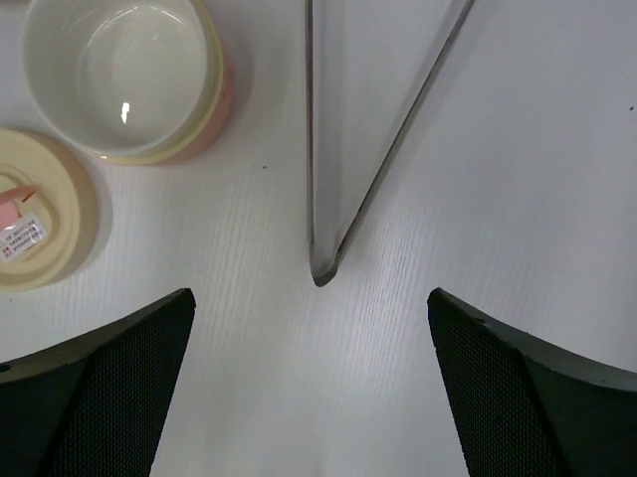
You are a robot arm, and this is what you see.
* **estimated depth of the surface at (342,225):** 28.2 cm
* **the surface at (594,288) distance from lens:** 28.2 cm
* **camera-to-surface at (250,240) distance:** 28.6 cm
